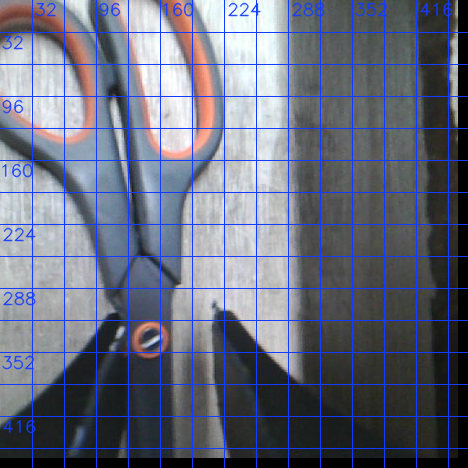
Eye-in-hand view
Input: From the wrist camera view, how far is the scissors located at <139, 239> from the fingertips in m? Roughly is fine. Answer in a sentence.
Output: The distance from the fingertips to the scissors located at <139, 239> is 0.04 metres.
